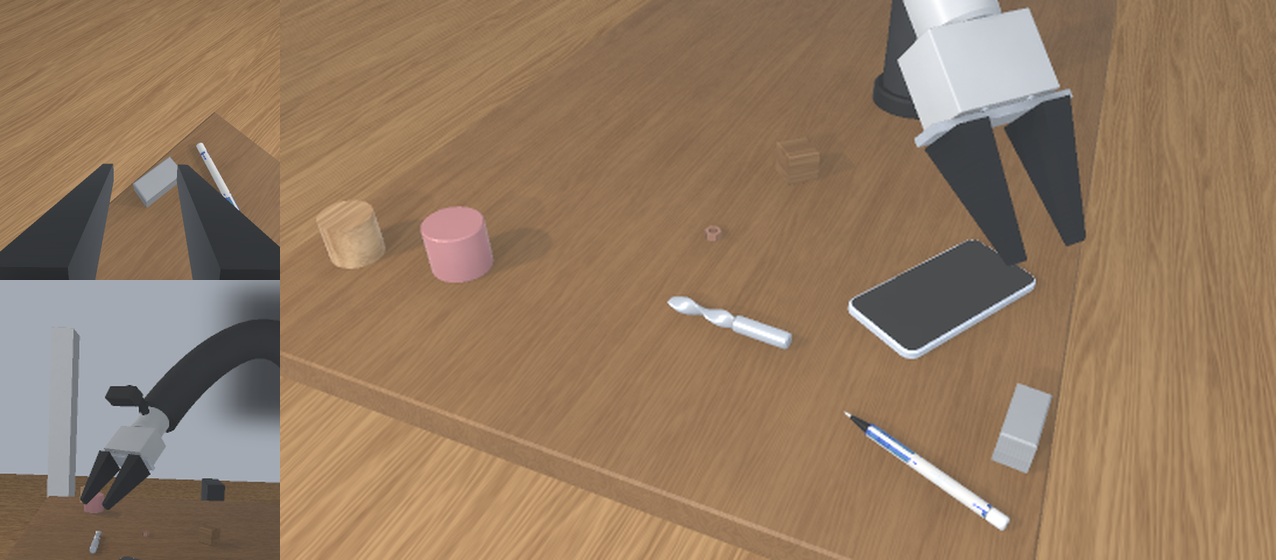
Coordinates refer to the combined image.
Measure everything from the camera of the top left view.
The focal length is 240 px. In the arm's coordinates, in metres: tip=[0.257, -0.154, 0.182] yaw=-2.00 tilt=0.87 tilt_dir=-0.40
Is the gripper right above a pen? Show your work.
Pen: at (215, 174)
Spot straight below the gripper: (149, 216)
Offset right in the picture ≈ 0.076 m
Offset up in the picture ≈ 0.043 m
Picture right, in the arm's axes = (cos(yaw), sin(yaw)) = (cos(-2.00), sin(-2.00)) = (-0.416, -0.909)
Picture up, in the arm's axes = (-sin(yaw), cos(yaw)) = (0.909, -0.416)
Move = offset right * picture right + offset up * picture up = 0.076 * (-0.416, -0.909) + 0.043 * (0.909, -0.416) = (0.007, -0.087) m
New position = tip + move = (0.257, -0.154) + (0.007, -0.087) = (0.264, -0.241) m
Length of the move = sqrt(0.007^2 + (-0.087)^2) = 0.087 m
Lined up (within 0.02 m)? 0.087 >= 0.02, so no
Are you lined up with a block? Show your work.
Block: at (156, 181)
Spot straight below the gripper: (149, 216)
Offset right in the picture ≈ 0.008 m
Offset up in the picture ≈ 0.028 m
Picture right, in the arm's axes = (cos(yaw), sin(yaw)) = (cos(-2.00), sin(-2.00)) = (-0.416, -0.909)
Picture up, in the arm's axes = (-sin(yaw), cos(yaw)) = (0.909, -0.416)
Move = offset right * picture right + offset up * picture up = 0.008 * (-0.416, -0.909) + 0.028 * (0.909, -0.416) = (0.022, -0.019) m
New position = tip + move = (0.257, -0.154) + (0.022, -0.019) = (0.279, -0.173) m
Length of the move = sqrt(0.022^2 + (-0.019)^2) = 0.029 m
Lined up (within 0.02 m)? 0.029 >= 0.02, so no
